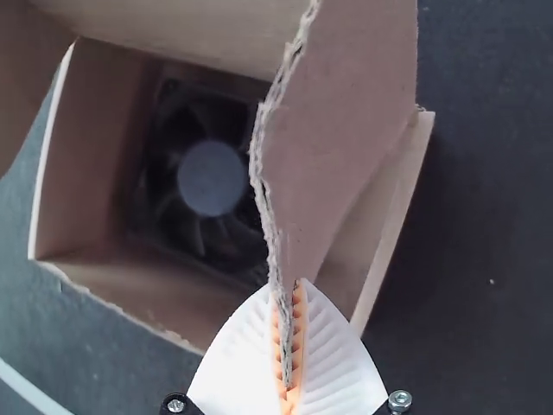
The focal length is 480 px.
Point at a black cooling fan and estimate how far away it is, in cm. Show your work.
Location: (204, 213)
Edges: (194, 88), (210, 266)
Size in the image = sqrt((210 - 194)^2 + (266 - 88)^2) = 179 px
Actual size ≈ 10.2 cm
Distance = focal length * actual size / size in the image = 480 * 10.2 / 179 = 27.4 cm
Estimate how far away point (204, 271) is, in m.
0.28
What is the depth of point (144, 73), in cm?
26.5
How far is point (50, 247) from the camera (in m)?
0.23
